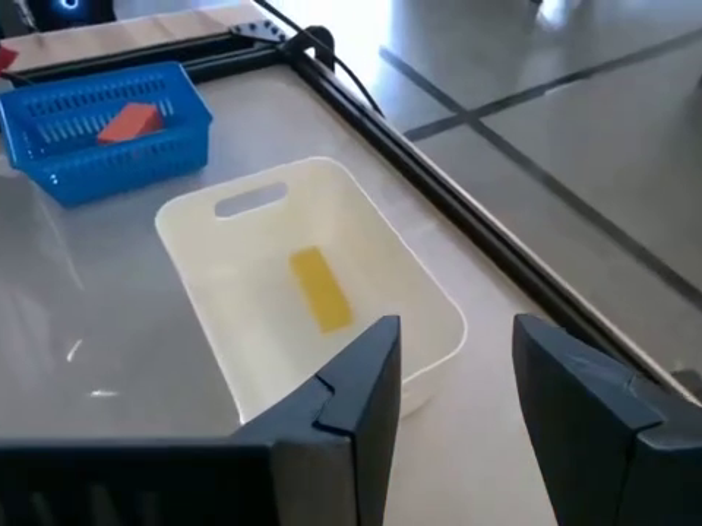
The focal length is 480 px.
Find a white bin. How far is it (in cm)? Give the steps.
Location: (231, 250)
Endpoints: (209, 341), (412, 252)
Span in the image = √((412 − 209)² + (341 − 252)²) = 222 px
Physical span ≈ 16.1 cm
Depth = focal length × physical span ÷ span in the image = 480 × 16.1 ÷ 222 = 34.8 cm
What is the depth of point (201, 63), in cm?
54.2
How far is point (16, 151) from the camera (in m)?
0.360
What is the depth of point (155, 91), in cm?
46.6
